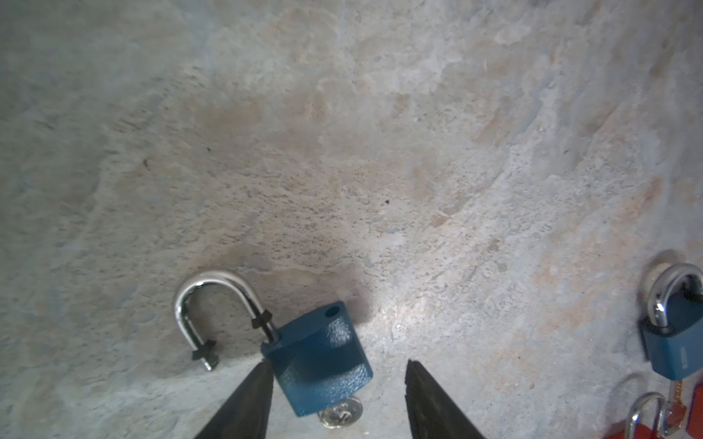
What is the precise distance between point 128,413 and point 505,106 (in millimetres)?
202

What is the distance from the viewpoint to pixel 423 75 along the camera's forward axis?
98mm

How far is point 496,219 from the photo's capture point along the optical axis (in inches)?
4.70

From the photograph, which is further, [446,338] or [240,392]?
[446,338]

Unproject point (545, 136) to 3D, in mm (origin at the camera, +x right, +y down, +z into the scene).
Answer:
(97, -43, 116)

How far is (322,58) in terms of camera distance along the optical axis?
0.089 metres

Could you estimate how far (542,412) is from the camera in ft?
0.514

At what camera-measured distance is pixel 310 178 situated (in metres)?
0.097

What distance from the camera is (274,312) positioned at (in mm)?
105

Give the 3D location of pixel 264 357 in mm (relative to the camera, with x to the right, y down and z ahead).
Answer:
(-30, 46, 97)

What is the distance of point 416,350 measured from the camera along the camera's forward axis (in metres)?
0.125

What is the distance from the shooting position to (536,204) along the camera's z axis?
0.123m

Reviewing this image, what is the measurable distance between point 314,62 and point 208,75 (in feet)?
0.121

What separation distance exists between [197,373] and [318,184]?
0.090 m

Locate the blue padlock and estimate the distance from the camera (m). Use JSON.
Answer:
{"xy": [320, 364], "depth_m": 0.099}

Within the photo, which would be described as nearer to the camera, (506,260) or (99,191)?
(99,191)

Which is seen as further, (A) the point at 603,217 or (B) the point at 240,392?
(A) the point at 603,217

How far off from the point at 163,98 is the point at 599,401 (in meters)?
0.292
